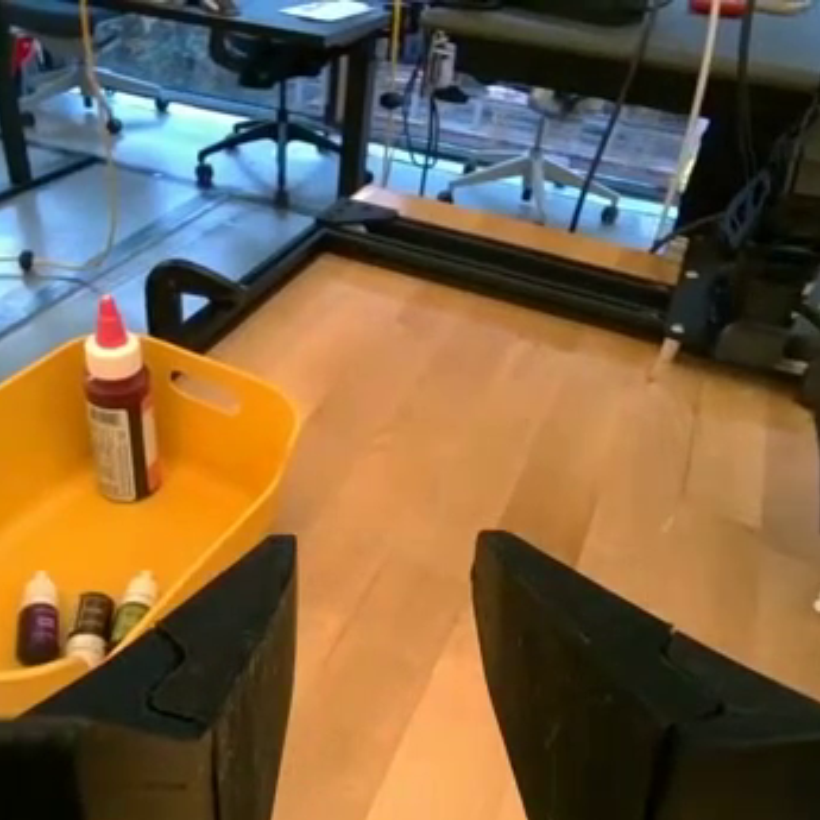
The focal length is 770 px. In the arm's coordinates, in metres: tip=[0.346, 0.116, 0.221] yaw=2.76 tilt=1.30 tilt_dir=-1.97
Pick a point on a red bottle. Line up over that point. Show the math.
Red bottle: at (120, 429)
Going straight down, the gripper lands: below the image
Gap right in the image: about -0.107 m
Gap up in the image: about 0.253 m
Image right, in the arm's axes = (cos(yaw), sin(yaw)) = (cos(2.76), sin(2.76)) = (-0.928, 0.372)
Image up, in the arm's axes = (-sin(yaw), cos(yaw)) = (-0.372, -0.928)
Move = gap right * image right + gap up * image up = -0.107 * (-0.928, 0.372) + 0.253 * (-0.372, -0.928) = (0.005, -0.275) m
Target = tip + move = (0.346, 0.116) + (0.005, -0.275) = (0.351, -0.159) m
Length of the move = sqrt(0.005^2 + (-0.275)^2) = 0.275 m
Lined up before the move (within 0.02 m)? 0.275 >= 0.02, so no
